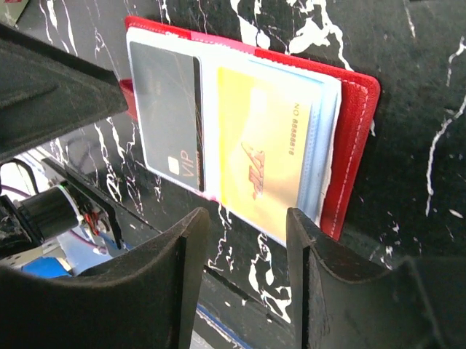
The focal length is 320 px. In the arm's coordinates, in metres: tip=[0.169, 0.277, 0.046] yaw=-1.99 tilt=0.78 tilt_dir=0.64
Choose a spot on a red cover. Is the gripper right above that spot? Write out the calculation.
Red cover: pixel (360, 85)
Where the gripper would land: (276, 194)
Offset right in the picture ≈ 0.034 m
Offset up in the picture ≈ 0.060 m
Picture right, in the arm's axes = (cos(yaw), sin(yaw)) = (cos(-1.99), sin(-1.99)) = (-0.407, -0.913)
Picture up, in the arm's axes = (-sin(yaw), cos(yaw)) = (0.913, -0.407)
Move = offset right · picture right + offset up · picture up = 0.034 · (-0.407, -0.913) + 0.060 · (0.913, -0.407) = (0.041, -0.055) m
Goal = tip + move = (0.169, 0.277) + (0.041, -0.055) = (0.210, 0.222) m
Length of the move = √(0.041² + (-0.055)²) = 0.069 m
Lined up (within 0.02 m)? 0.069 ≥ 0.02, so no
